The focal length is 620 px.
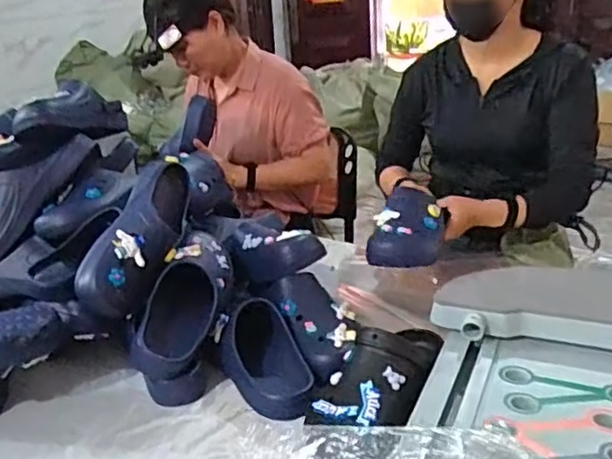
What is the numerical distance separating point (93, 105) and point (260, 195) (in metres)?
0.62

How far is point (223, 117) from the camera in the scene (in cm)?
168.4

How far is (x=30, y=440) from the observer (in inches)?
31.20

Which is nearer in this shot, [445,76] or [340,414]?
[340,414]

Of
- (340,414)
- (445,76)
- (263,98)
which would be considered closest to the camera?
(340,414)

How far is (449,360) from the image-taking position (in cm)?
81.5

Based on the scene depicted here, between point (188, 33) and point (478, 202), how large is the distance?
89.2 cm

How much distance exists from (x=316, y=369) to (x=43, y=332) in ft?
1.22

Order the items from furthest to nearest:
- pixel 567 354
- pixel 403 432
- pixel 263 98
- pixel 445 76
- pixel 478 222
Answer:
pixel 263 98
pixel 445 76
pixel 478 222
pixel 567 354
pixel 403 432

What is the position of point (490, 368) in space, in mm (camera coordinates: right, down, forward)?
(228, 174, 798)

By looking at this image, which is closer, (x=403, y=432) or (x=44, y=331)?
(x=403, y=432)

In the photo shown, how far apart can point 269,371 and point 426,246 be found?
358 millimetres

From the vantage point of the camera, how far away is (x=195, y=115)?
1525 mm

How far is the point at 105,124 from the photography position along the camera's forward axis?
48.58 inches

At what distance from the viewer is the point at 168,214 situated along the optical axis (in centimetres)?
95.8

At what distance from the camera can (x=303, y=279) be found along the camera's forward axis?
3.306 feet

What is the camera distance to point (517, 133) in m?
1.38

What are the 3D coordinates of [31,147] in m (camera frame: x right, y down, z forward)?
(-0.552, -0.165, 1.201)

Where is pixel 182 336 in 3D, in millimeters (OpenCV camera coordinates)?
(-177, 154, 872)

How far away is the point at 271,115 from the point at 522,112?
2.071ft

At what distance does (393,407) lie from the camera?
735 millimetres

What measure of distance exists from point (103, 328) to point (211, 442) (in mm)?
269

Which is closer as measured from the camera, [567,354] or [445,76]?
[567,354]
